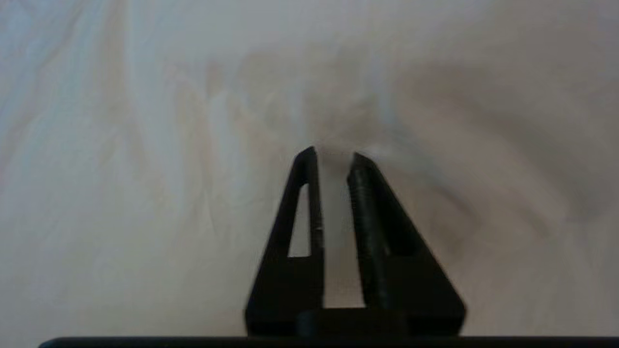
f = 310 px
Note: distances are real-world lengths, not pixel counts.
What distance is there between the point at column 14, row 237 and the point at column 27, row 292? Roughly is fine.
4 centimeters
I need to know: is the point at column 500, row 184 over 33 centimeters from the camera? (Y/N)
N
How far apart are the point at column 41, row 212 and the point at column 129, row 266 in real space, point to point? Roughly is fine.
9 centimeters
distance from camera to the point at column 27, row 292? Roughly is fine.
23 centimeters
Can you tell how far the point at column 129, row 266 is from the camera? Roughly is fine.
20 centimeters
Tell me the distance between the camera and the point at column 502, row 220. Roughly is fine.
16 centimeters
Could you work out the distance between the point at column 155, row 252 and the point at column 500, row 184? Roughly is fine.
20 centimeters
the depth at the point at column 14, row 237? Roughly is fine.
23 centimeters
